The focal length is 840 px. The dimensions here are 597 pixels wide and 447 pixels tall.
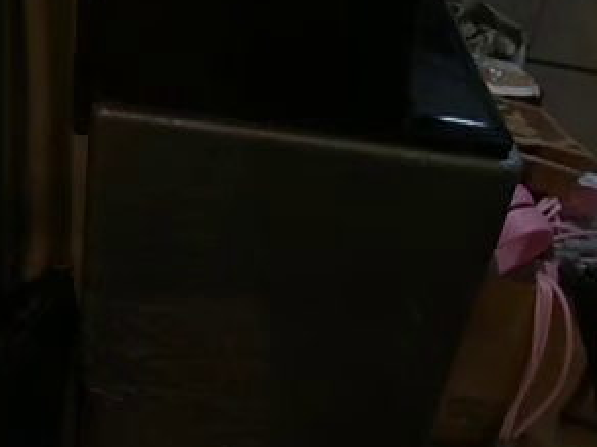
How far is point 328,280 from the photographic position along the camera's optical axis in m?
0.09

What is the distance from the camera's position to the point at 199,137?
0.09 metres

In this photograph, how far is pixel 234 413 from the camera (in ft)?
0.36

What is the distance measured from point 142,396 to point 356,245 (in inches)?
1.50

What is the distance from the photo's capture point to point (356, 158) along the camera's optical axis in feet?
0.29

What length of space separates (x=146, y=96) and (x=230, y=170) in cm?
1.3

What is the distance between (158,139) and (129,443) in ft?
0.14

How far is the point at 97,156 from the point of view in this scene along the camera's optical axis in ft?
0.30

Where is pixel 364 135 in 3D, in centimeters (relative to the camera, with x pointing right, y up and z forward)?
(0.7, 1.0, 9.2)

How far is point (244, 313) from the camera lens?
9.7cm

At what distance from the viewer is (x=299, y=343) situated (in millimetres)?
97

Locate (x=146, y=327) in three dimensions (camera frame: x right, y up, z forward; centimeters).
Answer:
(-1.9, -1.3, 10.1)

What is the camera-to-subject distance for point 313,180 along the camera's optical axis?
8.6cm

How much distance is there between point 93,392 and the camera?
0.348ft

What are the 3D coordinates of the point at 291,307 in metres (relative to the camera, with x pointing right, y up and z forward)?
(-0.001, -0.009, 0.093)
